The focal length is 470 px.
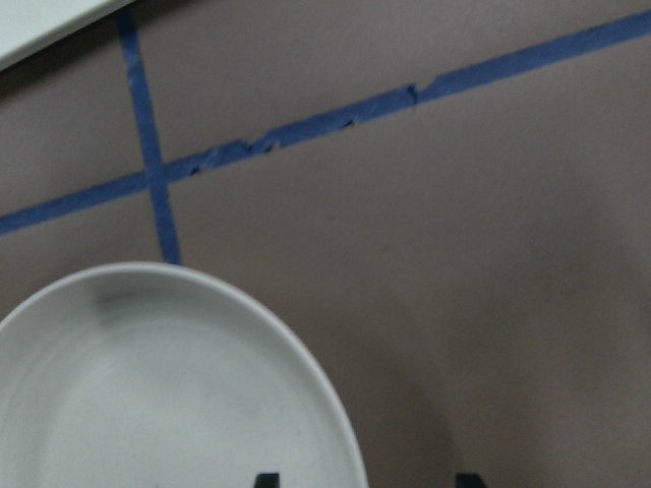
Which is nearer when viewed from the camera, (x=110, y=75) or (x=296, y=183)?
(x=296, y=183)

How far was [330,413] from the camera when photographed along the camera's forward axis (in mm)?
191

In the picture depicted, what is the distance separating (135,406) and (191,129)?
13.1 centimetres

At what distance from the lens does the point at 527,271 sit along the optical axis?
0.622 feet

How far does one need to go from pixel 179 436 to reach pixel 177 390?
2.0 cm

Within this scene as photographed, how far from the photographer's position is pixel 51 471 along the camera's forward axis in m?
0.22

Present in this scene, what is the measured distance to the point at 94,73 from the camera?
235mm

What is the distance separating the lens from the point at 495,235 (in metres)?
0.19

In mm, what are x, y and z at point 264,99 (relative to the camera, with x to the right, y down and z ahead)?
(-28, -66, 216)

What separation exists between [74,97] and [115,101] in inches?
0.92

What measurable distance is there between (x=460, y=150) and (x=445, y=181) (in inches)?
0.56

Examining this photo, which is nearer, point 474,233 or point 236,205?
point 474,233

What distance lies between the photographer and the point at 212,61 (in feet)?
0.73

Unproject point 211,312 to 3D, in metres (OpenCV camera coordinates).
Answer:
(-0.051, 0.031, 0.207)

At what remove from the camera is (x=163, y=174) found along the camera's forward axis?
0.22m

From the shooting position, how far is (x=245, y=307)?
19.7 cm

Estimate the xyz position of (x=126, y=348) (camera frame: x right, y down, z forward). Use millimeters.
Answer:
(-93, 49, 219)

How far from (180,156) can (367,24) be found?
0.343ft

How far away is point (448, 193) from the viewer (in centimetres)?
19.7

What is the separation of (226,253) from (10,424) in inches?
5.26
